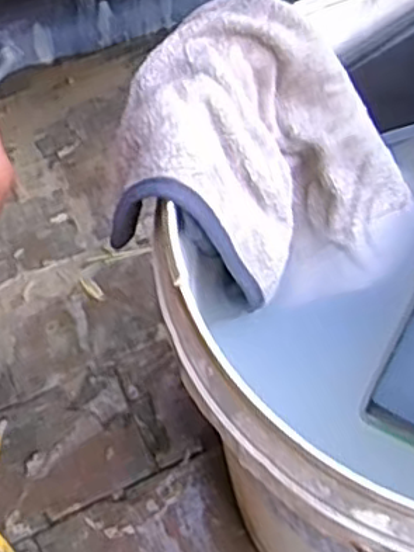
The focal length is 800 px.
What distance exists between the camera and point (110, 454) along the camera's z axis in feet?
2.21

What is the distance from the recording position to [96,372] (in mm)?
713

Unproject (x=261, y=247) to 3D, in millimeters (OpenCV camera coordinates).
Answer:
(28, -15, 405)

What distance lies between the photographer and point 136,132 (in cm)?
37.4

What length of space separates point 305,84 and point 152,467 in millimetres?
375

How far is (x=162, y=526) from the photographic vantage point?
63.8cm

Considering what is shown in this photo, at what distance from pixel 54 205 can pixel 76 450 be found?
0.828ft

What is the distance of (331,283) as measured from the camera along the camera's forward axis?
43.8 cm

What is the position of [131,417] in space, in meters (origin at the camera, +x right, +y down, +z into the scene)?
(-0.065, 0.119, 0.690)

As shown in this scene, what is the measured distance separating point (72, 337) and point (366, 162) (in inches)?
15.32

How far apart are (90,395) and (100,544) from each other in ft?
0.41

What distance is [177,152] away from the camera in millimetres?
358

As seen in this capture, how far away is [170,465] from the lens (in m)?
0.66

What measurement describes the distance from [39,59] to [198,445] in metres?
0.34

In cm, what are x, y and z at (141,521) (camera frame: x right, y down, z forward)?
(-5.2, 19.1, 64.1)

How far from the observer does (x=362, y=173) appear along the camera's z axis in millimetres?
427

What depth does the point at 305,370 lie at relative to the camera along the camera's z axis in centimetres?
40.3
